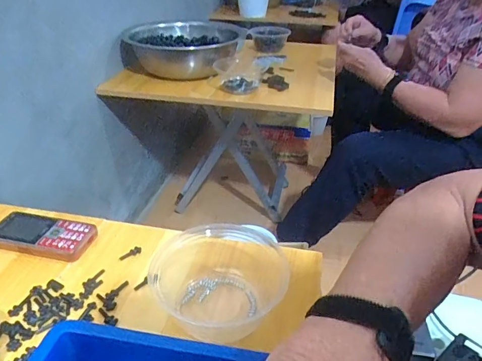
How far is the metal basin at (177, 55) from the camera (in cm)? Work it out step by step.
Endpoints: (121, 40), (244, 40)
Physical size ≈ 35.3 cm
Apparent size = 244 - 121 = 123 px
Focal length ≈ 390 px
Distance from the camera = focal length * physical size / apparent size = 390 * 35.3 / 123 = 111.9 cm
